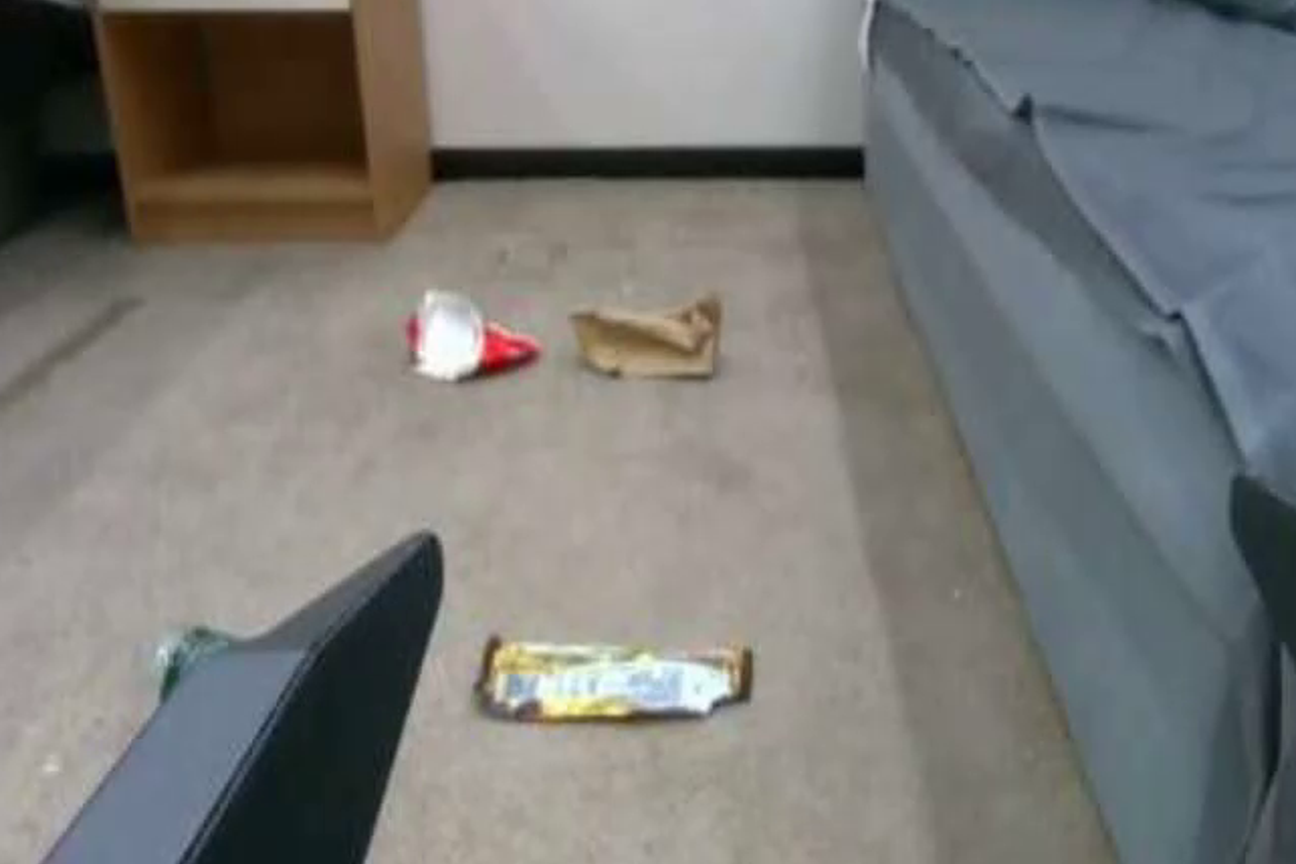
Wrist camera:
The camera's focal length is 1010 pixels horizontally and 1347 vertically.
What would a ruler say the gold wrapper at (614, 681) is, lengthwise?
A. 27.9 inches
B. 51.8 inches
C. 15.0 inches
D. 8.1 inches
D. 8.1 inches
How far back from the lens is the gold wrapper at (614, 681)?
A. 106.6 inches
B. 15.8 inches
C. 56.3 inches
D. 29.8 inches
D. 29.8 inches
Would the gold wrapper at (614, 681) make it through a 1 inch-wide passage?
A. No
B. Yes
A. No
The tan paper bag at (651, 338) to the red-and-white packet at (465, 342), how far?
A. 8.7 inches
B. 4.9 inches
A. 8.7 inches
